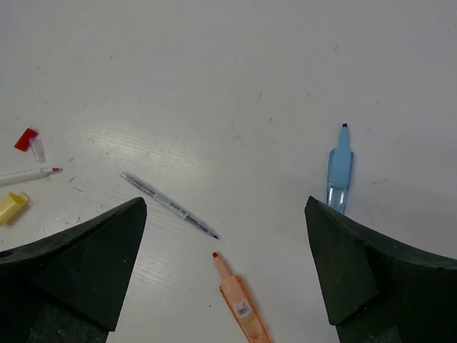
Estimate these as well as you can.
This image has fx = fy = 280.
Q1. Hauling the blue pen near (x=339, y=172) over to the thin grey pen near (x=169, y=204), which side of the blue pen near (x=339, y=172) is the trailing side, right or left?
A: right B: left
A1. A: right

Q2. If one person said the orange pen near (x=239, y=301) is left of the blue pen near (x=339, y=172) and another said the blue pen near (x=339, y=172) is left of the orange pen near (x=239, y=301), which claim would be right, the first claim or the second claim?
A: the first claim B: the second claim
A2. A: the first claim

Q3. If a gripper meant to grasp the leftmost of the thin grey pen near (x=169, y=204) or the orange pen near (x=239, y=301) in the image slipped onto the other one, which did it end up grasping?
A: the orange pen B: the thin grey pen
A3. A: the orange pen

Q4. Cropping away the lower part of the picture bit by bit, which of the blue pen near (x=339, y=172) or the orange pen near (x=239, y=301) is the last to remain?
A: the blue pen B: the orange pen
A4. A: the blue pen

